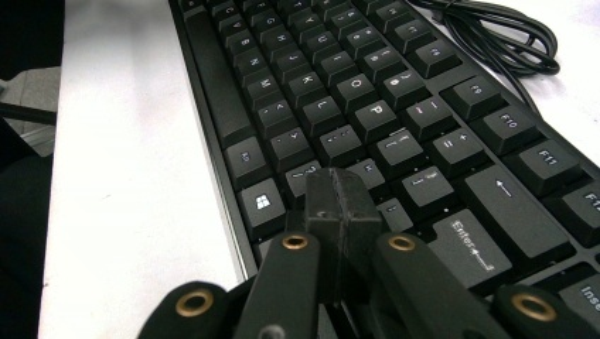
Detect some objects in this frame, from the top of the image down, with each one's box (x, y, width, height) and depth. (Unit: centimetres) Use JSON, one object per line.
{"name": "black keyboard", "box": [171, 0, 429, 331], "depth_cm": 11.4}
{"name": "coiled black cable", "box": [408, 0, 152, 114], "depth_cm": 16.7}

